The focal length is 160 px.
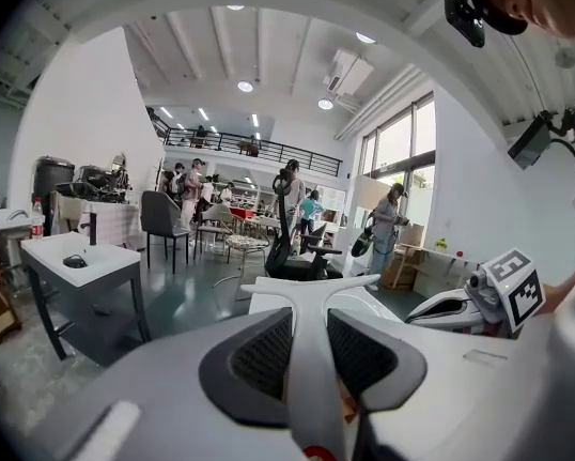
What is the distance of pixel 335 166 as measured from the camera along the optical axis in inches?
218.32

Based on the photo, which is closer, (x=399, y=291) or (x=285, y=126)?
(x=399, y=291)

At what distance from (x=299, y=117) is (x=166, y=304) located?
6.710 metres

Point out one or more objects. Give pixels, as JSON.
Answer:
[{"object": "handle", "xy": [311, 335]}]

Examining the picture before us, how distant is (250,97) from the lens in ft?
16.967

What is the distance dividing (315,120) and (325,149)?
4.136ft

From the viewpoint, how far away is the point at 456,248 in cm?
159.8

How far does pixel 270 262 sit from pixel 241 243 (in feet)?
1.334

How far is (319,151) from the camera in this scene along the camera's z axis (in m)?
5.551

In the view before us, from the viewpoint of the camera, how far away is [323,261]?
0.959 m

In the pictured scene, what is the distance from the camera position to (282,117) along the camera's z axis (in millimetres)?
5441

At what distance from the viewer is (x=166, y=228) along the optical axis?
136.0 cm

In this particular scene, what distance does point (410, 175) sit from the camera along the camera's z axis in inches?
111.81

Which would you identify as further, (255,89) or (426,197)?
(255,89)

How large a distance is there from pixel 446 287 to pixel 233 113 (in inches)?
311.32

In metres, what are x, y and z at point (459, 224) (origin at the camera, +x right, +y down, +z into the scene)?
(2.541, -0.109, 1.626)

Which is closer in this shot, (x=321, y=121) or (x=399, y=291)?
(x=399, y=291)

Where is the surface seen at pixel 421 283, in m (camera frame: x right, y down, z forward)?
(2.122, 0.869, 1.983)
